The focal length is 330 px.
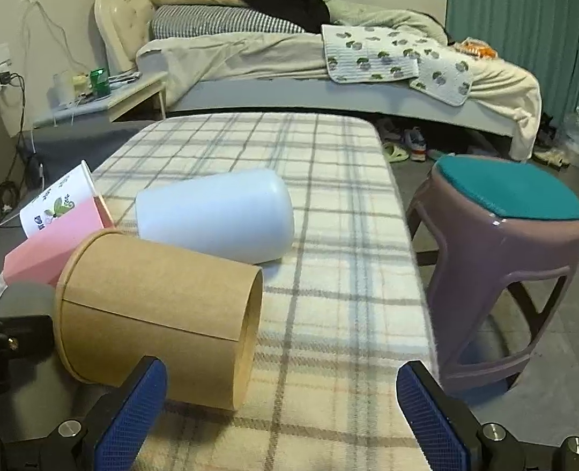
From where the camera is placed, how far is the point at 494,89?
1.197 m

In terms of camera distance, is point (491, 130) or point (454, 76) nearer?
point (454, 76)

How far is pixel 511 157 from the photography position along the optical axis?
138.2 centimetres

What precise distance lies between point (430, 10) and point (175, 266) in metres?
3.115

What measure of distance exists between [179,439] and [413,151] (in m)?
1.655

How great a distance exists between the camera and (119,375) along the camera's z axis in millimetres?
125

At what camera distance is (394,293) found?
22.7cm

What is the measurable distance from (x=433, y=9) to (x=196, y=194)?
3060 mm

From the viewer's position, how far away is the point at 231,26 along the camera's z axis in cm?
135.4

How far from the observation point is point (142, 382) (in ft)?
0.286

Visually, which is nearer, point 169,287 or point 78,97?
point 169,287

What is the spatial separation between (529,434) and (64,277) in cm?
92.3

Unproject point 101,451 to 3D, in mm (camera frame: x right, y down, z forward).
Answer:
(-45, 50, 57)

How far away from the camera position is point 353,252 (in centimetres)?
26.1

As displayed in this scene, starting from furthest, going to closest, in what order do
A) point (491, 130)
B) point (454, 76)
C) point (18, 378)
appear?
point (491, 130) > point (454, 76) > point (18, 378)

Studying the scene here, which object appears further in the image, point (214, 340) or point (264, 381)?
point (264, 381)

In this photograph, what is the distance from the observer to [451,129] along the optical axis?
1.711 meters

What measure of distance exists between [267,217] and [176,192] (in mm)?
62

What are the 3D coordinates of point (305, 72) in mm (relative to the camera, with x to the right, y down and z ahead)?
(73, -717, 1323)

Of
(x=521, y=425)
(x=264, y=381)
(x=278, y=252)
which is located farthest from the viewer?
(x=521, y=425)

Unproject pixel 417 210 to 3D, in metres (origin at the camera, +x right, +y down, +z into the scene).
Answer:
(0.225, -0.047, 0.553)

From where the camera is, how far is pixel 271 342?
0.196 meters

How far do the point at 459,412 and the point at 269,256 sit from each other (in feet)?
0.565
